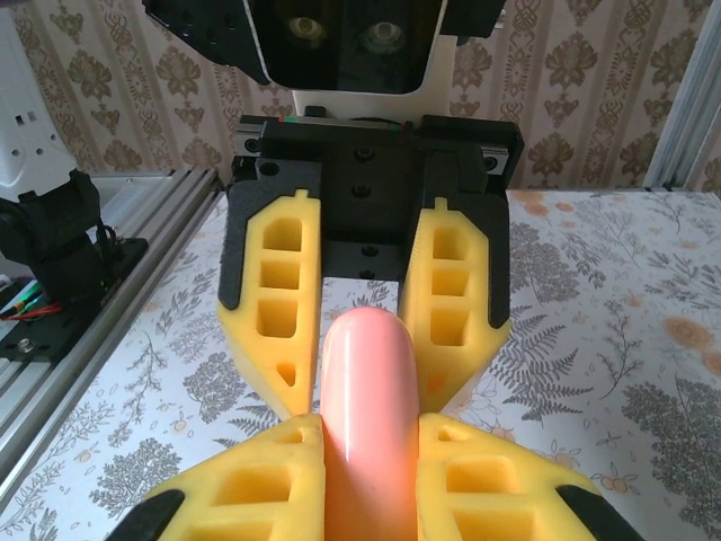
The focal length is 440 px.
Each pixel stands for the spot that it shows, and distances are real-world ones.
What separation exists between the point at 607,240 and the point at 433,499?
0.554 metres

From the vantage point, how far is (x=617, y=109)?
63.9 centimetres

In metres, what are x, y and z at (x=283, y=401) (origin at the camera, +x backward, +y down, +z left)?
(-0.109, 0.033, 0.020)

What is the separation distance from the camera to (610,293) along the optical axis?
0.457 meters

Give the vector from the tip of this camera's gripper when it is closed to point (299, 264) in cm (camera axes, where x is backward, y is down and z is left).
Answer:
(-2.8, -3.7, 1.9)

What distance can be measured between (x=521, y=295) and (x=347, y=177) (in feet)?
1.186

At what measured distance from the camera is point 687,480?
304 millimetres

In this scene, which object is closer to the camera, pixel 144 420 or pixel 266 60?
pixel 266 60

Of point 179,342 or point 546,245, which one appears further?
point 546,245

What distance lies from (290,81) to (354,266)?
80 mm

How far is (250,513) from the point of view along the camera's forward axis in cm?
5.8

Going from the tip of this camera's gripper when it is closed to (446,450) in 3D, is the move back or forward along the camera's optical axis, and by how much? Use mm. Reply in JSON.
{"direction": "back", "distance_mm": 19}

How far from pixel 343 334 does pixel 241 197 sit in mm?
59

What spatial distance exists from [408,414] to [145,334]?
430mm

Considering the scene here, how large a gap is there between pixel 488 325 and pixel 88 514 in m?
0.334

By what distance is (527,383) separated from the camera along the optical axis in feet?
1.228

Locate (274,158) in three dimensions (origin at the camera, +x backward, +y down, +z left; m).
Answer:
(-0.142, -0.036, 0.029)

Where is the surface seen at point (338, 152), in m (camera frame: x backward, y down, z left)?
(-0.141, -0.038, 0.008)

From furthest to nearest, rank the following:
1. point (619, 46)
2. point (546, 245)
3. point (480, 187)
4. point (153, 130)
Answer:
point (153, 130), point (619, 46), point (546, 245), point (480, 187)

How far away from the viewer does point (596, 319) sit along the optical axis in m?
0.429

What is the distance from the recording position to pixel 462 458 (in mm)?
71

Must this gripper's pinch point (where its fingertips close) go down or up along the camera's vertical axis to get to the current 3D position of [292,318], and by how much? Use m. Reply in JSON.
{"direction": "up", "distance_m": 0.023}

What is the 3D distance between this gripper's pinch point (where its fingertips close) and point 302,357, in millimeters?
28

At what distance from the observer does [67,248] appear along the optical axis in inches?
17.69

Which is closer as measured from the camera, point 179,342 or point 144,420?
point 144,420

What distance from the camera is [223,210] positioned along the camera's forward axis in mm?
634

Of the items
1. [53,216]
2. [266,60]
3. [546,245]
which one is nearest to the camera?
[266,60]
